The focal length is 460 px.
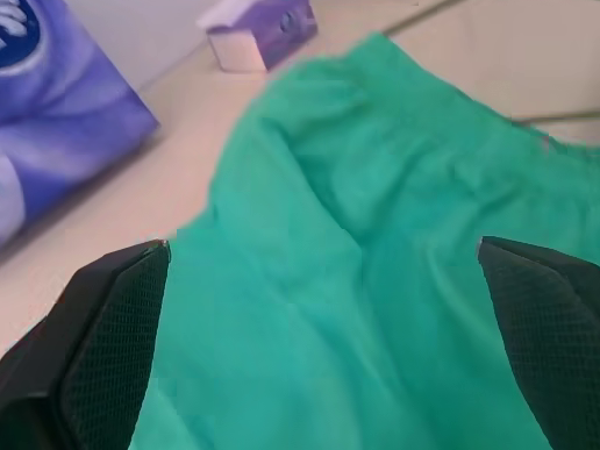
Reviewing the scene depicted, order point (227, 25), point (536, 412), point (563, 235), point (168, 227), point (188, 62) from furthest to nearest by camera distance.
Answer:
point (188, 62), point (227, 25), point (168, 227), point (563, 235), point (536, 412)

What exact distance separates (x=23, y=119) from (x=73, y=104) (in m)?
0.05

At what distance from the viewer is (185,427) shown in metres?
0.21

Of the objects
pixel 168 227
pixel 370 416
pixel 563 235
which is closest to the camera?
pixel 370 416

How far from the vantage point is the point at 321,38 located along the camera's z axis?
2.030ft

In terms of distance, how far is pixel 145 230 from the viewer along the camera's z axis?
1.283ft

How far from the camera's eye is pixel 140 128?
493 millimetres

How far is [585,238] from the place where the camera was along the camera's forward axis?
22.3cm

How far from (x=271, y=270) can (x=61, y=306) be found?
18.8cm

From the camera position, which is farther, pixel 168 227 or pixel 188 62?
pixel 188 62

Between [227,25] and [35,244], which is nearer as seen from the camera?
[35,244]

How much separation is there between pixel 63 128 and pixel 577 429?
0.49m

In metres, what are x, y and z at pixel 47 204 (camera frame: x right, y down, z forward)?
(-0.246, -0.020, 0.437)

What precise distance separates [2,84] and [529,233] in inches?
18.17

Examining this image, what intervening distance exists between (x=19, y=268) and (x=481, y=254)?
1.399 ft

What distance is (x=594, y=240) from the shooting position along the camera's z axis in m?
0.22

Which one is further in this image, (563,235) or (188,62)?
(188,62)

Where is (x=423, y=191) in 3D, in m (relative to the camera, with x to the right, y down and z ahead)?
(0.070, -0.019, 0.260)

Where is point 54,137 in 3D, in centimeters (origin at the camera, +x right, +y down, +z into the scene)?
(-24.3, -8.6, 44.2)

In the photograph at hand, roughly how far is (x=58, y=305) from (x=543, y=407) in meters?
0.08

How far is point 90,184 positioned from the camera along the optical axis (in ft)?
1.61

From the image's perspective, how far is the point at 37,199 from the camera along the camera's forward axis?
43.0cm

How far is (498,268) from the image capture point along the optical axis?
3.82 inches
